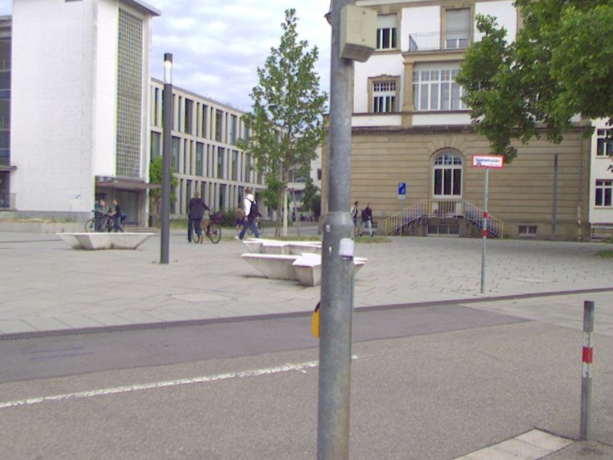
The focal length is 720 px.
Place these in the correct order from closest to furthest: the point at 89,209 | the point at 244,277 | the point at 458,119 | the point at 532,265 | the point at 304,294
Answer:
the point at 304,294
the point at 244,277
the point at 532,265
the point at 89,209
the point at 458,119

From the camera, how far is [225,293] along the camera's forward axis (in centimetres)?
1103

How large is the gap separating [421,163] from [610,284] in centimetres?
2639

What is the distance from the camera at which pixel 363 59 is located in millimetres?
3491

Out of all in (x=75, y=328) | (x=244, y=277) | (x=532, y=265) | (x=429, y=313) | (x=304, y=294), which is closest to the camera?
(x=75, y=328)

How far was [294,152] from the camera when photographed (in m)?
31.3

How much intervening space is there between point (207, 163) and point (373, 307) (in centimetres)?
6703

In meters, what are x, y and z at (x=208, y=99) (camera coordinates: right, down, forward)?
(-10.32, -13.16, 75.16)

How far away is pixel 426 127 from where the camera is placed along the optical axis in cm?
4086

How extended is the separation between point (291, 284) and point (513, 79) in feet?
54.1

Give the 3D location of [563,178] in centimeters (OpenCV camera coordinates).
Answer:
(1353, -260, 3861)

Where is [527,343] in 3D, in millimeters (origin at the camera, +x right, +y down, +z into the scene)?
(2416, 1198, 8023)

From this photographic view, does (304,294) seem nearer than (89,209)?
Yes

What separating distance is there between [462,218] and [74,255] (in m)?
26.7

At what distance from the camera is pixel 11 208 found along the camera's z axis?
39060 mm

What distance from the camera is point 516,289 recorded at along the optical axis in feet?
43.2

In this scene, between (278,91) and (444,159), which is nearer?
(278,91)

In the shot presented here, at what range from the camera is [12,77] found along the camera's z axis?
39.0m

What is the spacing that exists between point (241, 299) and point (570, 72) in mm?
15852

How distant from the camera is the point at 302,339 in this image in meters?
7.68

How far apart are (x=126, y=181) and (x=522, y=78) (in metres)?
21.5

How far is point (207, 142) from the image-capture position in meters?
75.5

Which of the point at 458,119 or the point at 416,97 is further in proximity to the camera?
the point at 416,97
